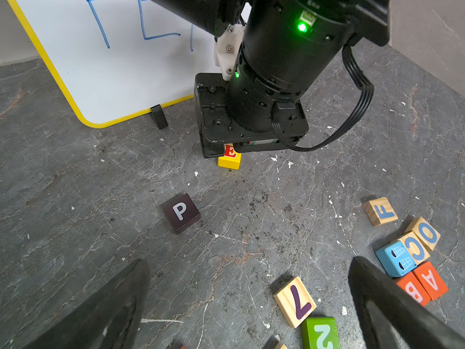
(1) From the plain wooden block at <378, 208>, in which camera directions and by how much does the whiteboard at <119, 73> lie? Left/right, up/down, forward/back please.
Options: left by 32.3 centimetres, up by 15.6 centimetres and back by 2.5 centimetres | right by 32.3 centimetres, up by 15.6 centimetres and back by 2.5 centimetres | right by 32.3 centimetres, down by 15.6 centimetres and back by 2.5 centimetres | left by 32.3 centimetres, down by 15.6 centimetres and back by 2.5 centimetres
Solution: left by 32.3 centimetres, up by 15.6 centimetres and back by 2.5 centimetres
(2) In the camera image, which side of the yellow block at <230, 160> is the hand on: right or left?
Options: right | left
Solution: right
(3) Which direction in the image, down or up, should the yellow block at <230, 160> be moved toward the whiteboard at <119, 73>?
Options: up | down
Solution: up
